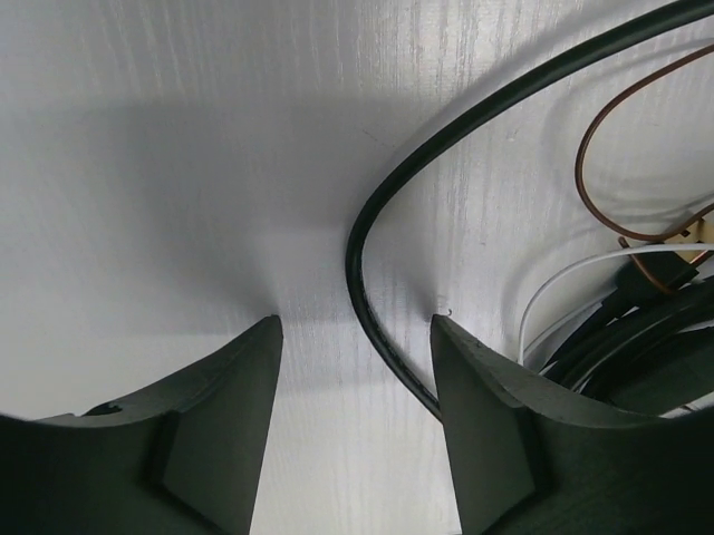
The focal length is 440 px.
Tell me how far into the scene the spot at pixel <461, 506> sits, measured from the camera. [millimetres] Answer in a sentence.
The estimated depth of the spot at pixel <461, 506> from the camera is 109 mm.

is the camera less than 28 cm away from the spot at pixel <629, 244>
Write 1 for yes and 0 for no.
1

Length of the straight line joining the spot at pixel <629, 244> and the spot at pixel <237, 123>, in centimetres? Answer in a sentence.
Measured point to point, the spot at pixel <629, 244> and the spot at pixel <237, 123> are 13 cm apart.

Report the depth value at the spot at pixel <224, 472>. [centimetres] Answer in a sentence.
The camera is separated from the spot at pixel <224, 472> by 9 cm.

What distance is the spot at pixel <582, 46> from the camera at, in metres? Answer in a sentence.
The distance from the camera to the spot at pixel <582, 46> is 0.11 m.

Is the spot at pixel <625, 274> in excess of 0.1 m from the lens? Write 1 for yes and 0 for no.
1

